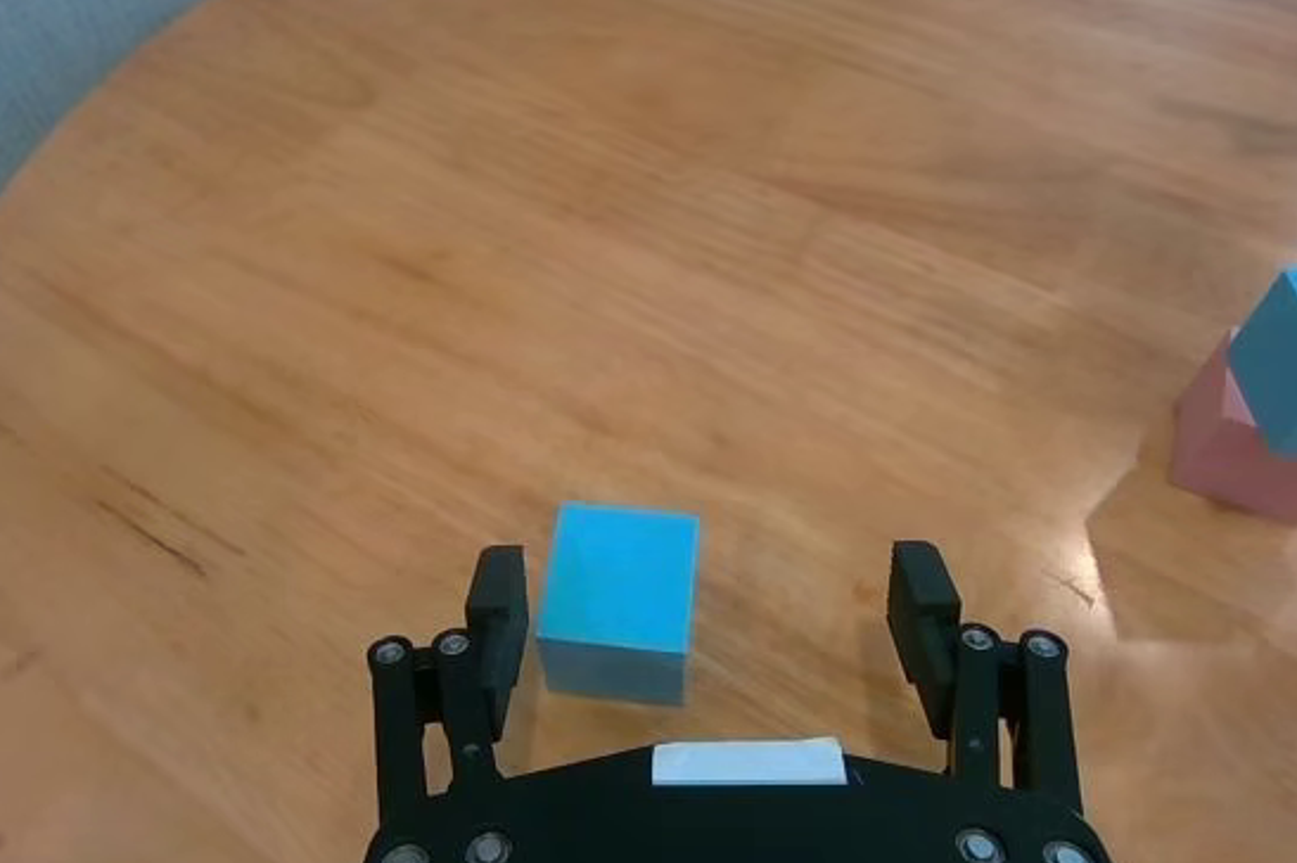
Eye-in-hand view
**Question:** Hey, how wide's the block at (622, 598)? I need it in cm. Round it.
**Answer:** approx. 3cm

